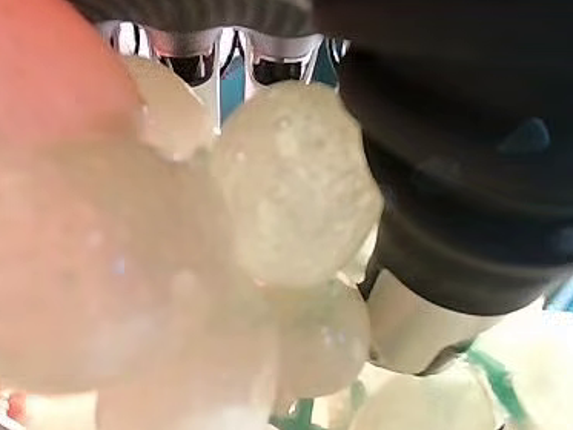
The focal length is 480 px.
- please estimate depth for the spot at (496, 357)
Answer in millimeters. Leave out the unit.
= 86
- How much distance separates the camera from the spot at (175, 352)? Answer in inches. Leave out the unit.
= 2.3
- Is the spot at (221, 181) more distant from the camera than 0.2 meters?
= No
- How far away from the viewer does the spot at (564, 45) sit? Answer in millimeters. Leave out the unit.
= 49
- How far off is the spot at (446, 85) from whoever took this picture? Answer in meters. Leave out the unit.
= 0.056
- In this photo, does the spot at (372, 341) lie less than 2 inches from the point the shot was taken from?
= No
